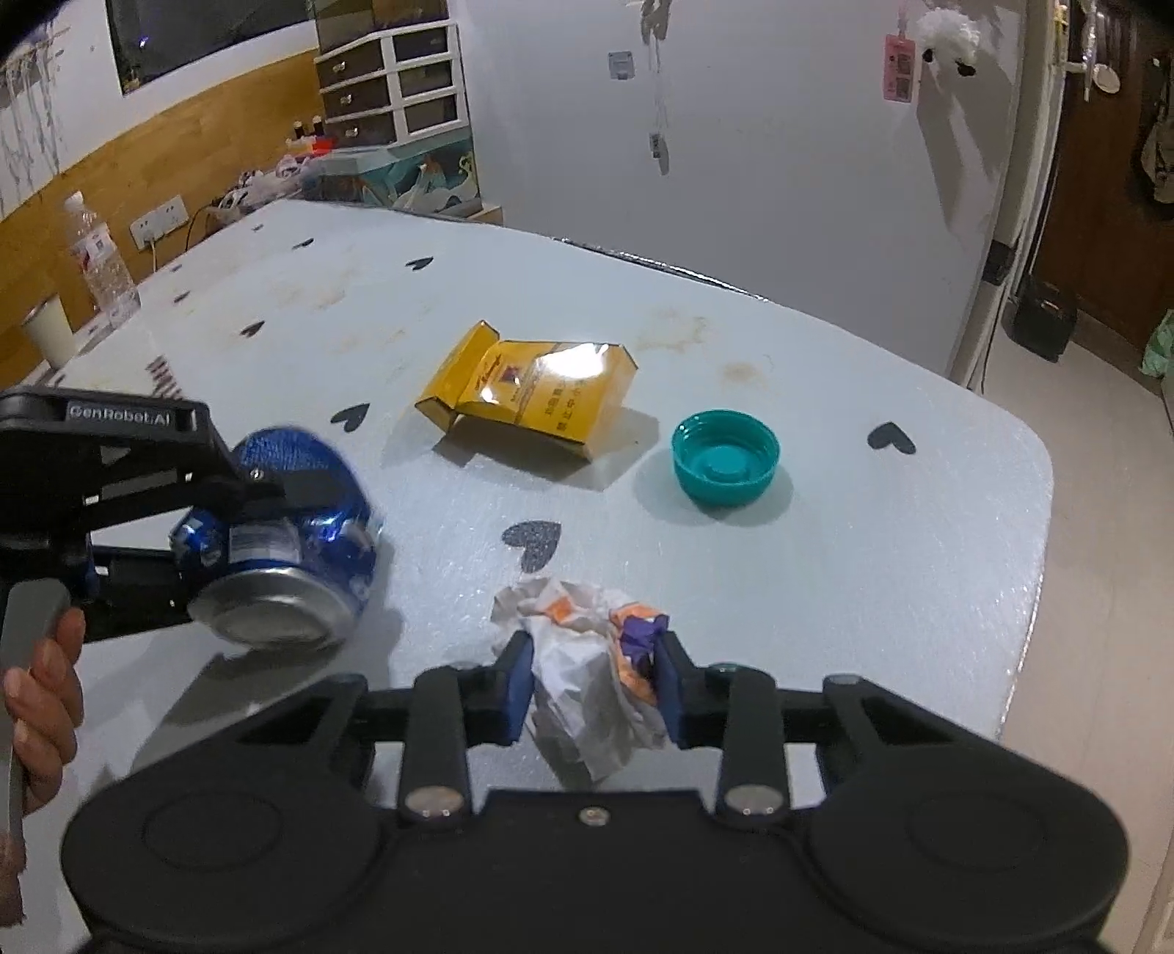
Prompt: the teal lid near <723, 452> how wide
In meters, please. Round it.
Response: about 0.05 m

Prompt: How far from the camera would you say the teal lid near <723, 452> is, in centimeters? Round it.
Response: about 26 cm

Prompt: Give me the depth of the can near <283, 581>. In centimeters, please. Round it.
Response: about 17 cm

